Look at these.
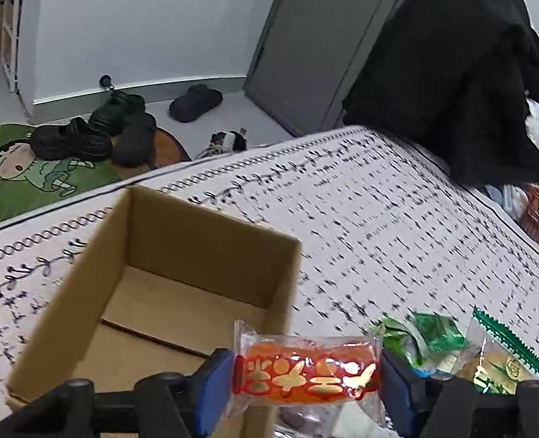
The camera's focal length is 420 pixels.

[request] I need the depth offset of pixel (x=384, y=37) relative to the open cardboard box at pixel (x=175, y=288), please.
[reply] 43.8 cm.
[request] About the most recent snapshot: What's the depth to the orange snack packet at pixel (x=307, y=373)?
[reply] 12.7 cm.
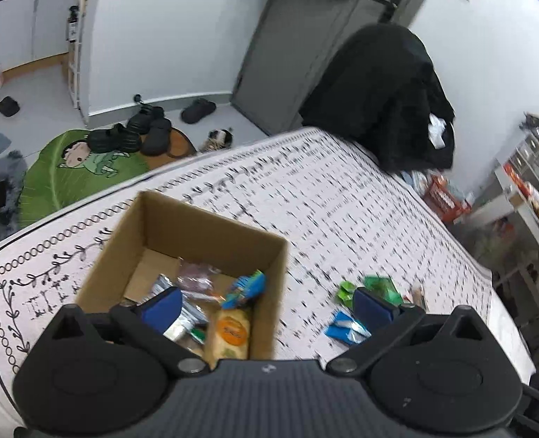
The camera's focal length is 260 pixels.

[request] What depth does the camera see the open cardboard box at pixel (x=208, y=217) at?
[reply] 24.1 cm.
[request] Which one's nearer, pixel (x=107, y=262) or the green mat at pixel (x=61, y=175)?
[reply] Pixel (x=107, y=262).
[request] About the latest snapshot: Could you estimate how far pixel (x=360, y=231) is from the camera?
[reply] 44.3 cm.
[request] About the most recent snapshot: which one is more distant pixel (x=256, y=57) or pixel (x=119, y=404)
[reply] Pixel (x=256, y=57).
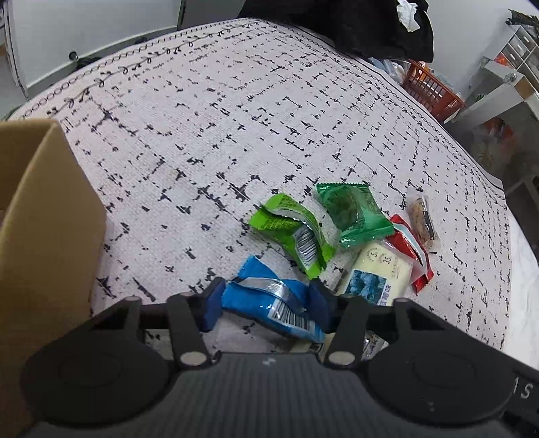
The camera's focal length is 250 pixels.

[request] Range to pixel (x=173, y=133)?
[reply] 20.3 cm.
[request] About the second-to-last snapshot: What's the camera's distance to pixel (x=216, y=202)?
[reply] 37.7 cm.
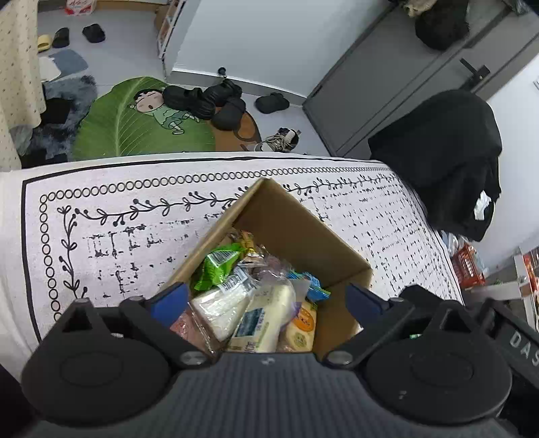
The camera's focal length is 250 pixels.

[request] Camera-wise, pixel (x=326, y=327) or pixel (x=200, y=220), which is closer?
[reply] Pixel (x=326, y=327).
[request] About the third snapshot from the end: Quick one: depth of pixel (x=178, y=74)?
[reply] 116.9 cm.
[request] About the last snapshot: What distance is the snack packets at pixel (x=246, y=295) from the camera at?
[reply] 23.8 cm.
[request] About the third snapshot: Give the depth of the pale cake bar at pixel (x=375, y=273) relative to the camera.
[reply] 16.2 cm.
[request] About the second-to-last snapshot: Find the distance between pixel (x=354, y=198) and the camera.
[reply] 18.6 cm.
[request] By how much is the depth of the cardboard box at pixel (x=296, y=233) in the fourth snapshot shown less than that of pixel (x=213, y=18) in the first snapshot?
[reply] 117.5 cm.
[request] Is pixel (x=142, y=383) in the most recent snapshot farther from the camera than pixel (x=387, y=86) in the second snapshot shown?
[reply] No.
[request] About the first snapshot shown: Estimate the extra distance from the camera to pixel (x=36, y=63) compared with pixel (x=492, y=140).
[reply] 41.8 cm.
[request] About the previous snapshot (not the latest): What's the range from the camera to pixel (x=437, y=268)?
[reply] 20.8 cm.
